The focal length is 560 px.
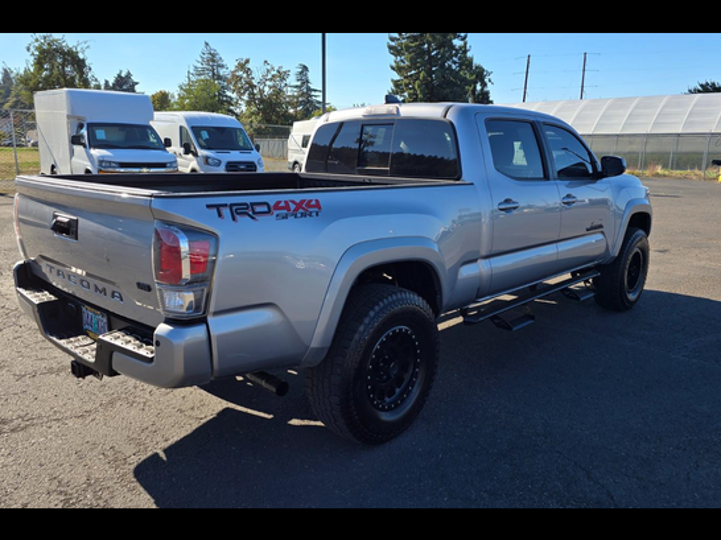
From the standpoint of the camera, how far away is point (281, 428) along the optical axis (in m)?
3.47

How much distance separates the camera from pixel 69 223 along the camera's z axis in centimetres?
295

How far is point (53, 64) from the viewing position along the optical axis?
3824cm

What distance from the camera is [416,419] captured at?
11.9ft

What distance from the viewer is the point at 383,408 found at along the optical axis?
3.29 metres

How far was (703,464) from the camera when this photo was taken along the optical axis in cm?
316

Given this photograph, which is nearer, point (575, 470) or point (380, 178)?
point (575, 470)

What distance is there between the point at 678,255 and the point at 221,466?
8.56 meters

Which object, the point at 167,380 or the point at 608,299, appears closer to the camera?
the point at 167,380

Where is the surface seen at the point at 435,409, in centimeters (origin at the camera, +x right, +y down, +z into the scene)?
(50, 95, 376)

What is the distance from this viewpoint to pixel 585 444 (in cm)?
334

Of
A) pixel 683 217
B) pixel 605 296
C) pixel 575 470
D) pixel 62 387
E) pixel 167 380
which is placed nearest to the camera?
pixel 167 380

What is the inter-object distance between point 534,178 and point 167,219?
3.21 meters

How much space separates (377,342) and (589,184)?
10.4 ft

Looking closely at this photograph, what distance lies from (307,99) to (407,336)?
70829mm

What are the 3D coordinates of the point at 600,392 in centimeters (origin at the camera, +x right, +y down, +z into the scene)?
(173, 89, 404)

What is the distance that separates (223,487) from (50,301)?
5.01 feet

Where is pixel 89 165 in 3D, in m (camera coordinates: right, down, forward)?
(-6.89, -2.65, 13.98)

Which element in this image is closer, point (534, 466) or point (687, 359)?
point (534, 466)

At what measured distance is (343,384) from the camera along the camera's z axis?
9.82 ft

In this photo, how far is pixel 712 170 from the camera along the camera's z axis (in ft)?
104

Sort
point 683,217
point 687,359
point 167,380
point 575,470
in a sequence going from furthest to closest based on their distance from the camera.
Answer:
point 683,217
point 687,359
point 575,470
point 167,380

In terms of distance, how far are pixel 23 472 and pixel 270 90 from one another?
52745 millimetres
